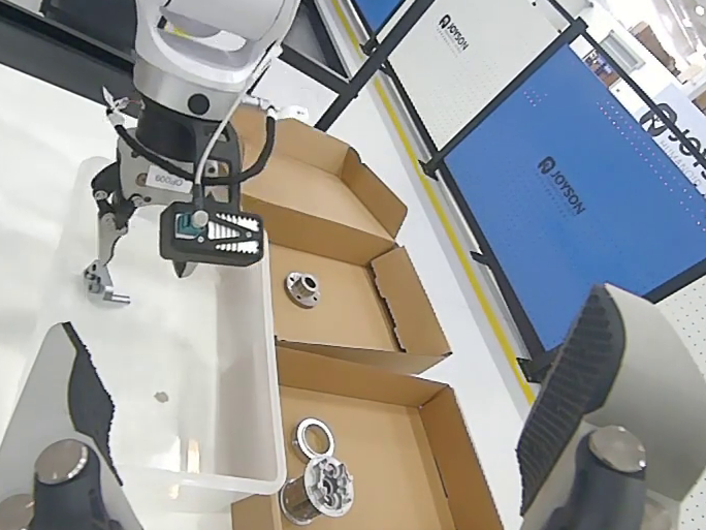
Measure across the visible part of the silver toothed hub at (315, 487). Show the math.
True span: about 4.7 cm
Opposite edges: (309, 462), (322, 514)
Apparent span = sqrt((322 - 309)^2 + (514 - 462)^2) = 54 px
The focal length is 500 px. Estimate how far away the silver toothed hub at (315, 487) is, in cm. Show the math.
Depth = focal length * true span / apparent span = 500 * 4.7 / 54 = 43.5 cm
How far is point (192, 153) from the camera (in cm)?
36.3
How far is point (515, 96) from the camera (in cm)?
357.1
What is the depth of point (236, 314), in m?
0.529
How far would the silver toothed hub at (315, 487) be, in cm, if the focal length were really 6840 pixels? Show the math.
Depth = focal length * true span / apparent span = 6840 * 4.7 / 54 = 595.3 cm
